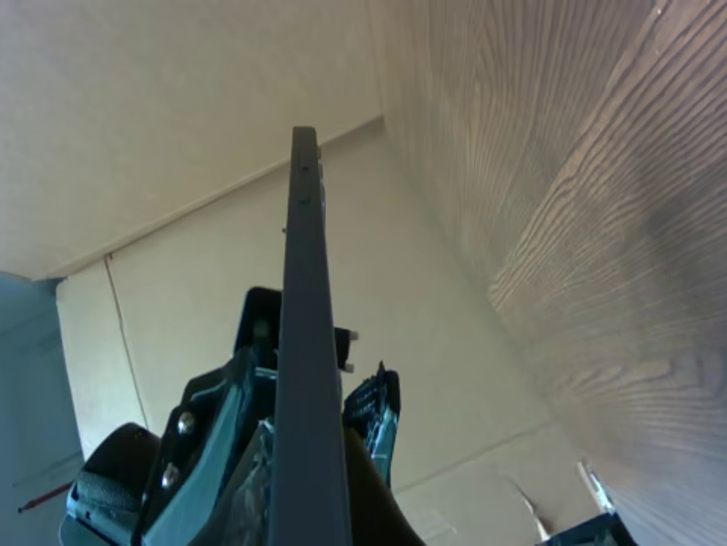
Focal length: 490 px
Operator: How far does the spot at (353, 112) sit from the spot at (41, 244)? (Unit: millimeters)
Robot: They're about 617 millimeters apart.
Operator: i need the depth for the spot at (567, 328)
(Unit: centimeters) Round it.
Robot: Its depth is about 54 centimeters.
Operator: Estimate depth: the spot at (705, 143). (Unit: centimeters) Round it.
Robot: 24 centimeters, roughly.
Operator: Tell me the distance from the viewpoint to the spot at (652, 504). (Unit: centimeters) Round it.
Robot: Somewhere near 56 centimeters.
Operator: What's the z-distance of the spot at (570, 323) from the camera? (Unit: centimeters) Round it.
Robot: Its depth is about 53 centimeters.
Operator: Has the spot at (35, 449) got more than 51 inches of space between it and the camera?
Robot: Yes.
